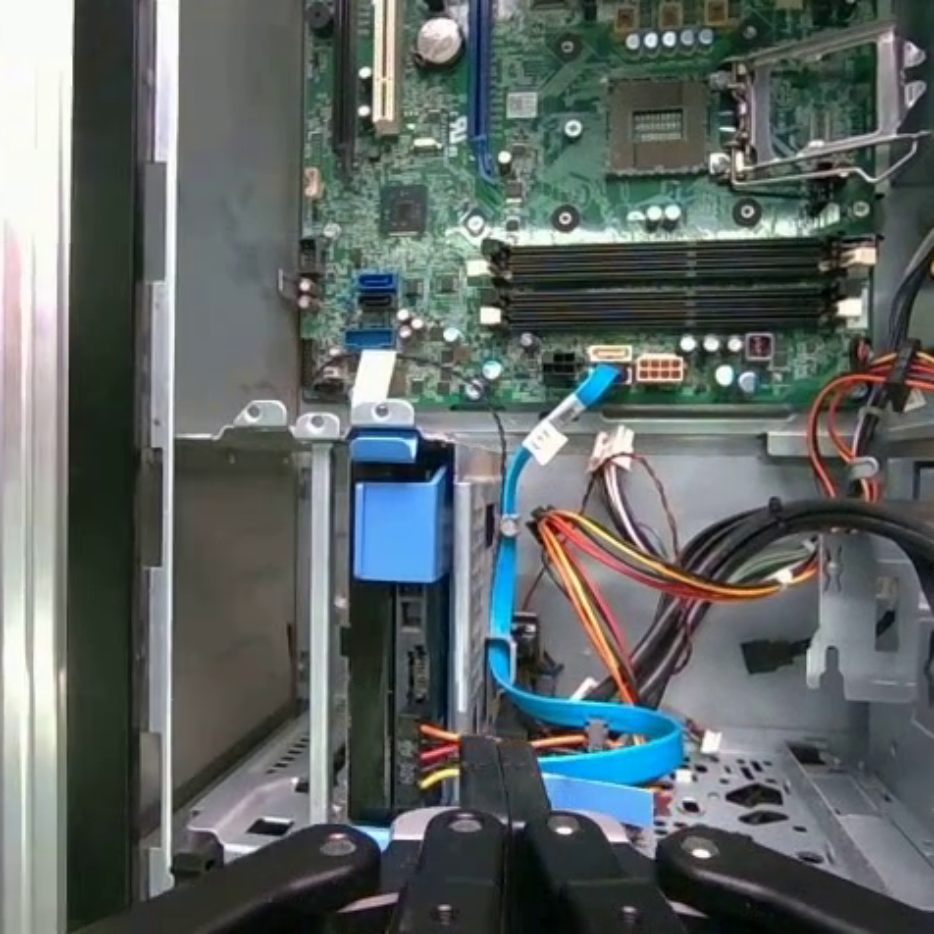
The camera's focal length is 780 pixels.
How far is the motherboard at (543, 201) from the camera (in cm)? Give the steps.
True size ≈ 24.3 cm
Edges: (305, 201), (876, 201)
Size in pixels = 876 - 305 = 571 px
Depth = focal length * true size / size in pixels = 780 * 24.3 / 571 = 33.2 cm
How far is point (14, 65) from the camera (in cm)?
40.5
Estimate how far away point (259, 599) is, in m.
0.324
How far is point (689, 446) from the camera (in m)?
0.336
